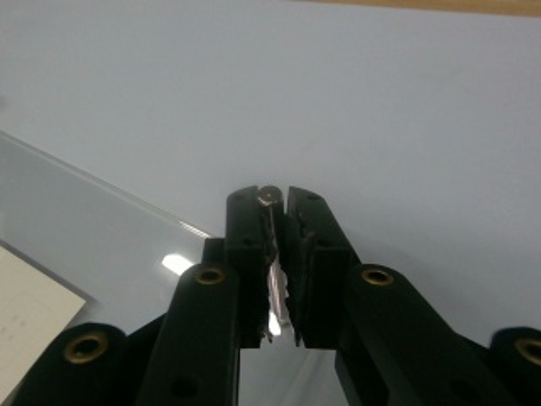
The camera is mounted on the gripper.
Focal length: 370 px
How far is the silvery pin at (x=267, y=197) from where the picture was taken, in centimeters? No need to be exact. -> roughly 11 centimeters
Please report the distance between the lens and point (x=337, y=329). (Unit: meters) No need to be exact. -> roughly 0.08 meters
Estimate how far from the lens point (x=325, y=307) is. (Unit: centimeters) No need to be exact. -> roughly 8 centimeters
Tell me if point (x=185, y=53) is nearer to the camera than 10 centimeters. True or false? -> false
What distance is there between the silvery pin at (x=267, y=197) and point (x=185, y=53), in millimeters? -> roughly 200 millimeters
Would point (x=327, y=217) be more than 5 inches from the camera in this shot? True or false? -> false
